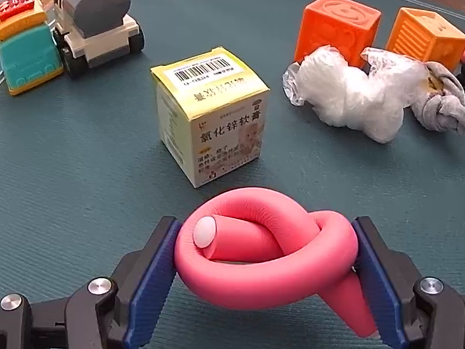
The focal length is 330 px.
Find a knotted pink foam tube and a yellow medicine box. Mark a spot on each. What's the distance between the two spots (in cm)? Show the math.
Knotted pink foam tube: pixel (294, 254), depth ~ 9.4 cm
Yellow medicine box: pixel (212, 100), depth ~ 14.6 cm
Gap in the image plane ~ 6.2 cm
Depth gap = 14.6 - 9.4 = 5.2 cm
Straight-line distance = sqrt(gap in the image plane**2 + depth gap**2) = sqrt(6.2**2 + 5.2**2) = 8.1 cm
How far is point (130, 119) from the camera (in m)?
0.206
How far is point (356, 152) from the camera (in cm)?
20.9
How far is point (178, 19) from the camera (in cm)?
31.6
